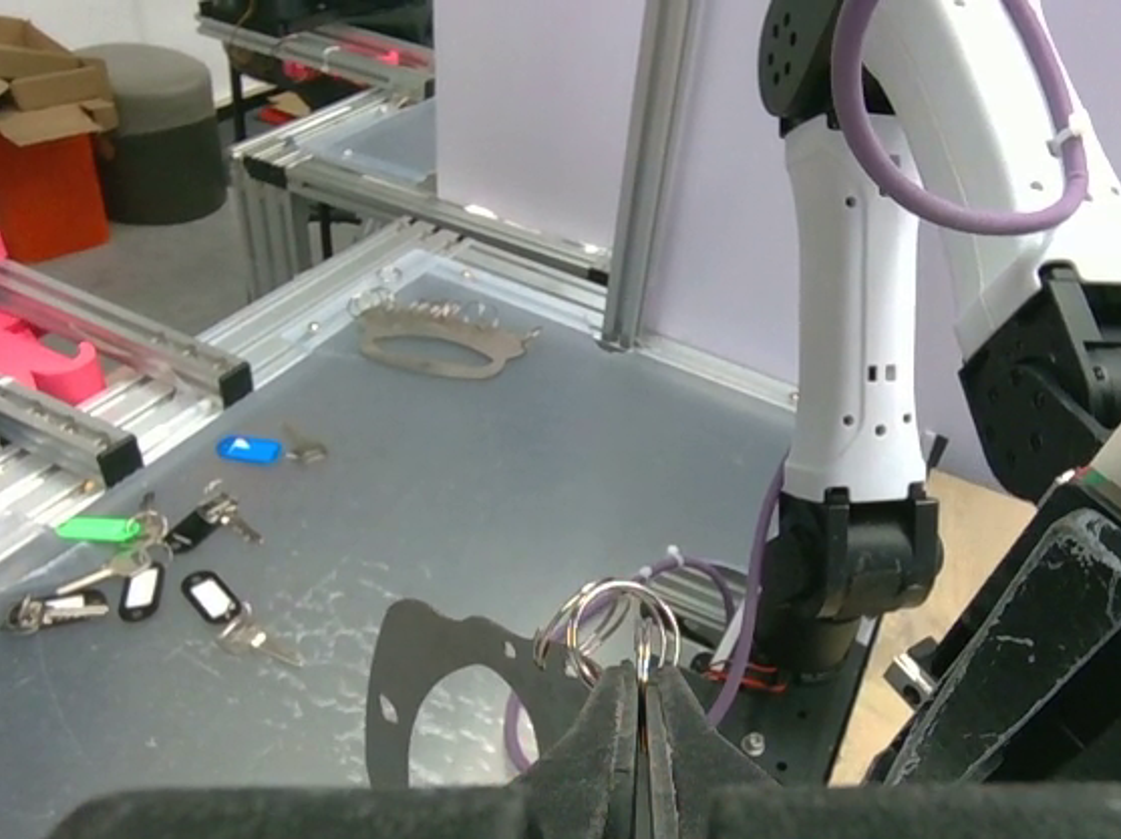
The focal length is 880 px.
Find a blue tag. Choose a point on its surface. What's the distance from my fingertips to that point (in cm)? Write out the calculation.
Where the fingertips would meet: at (641, 708), depth ~ 14.6 cm
Blue tag: at (258, 451), depth ~ 63.8 cm
Forward = object depth - fingertip depth = 63.8 - 14.6 = 49.2 cm
Right of the fingertips ~ -28.9 cm
Down from the fingertips ~ -6.6 cm
Total distance = sqrt(forward**2 + right**2 + down**2) = sqrt(49.2**2 + (-28.9)**2 + (-6.6)**2) = 57.4 cm
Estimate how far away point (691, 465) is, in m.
0.700
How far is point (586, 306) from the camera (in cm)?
85.5
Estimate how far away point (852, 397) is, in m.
0.454
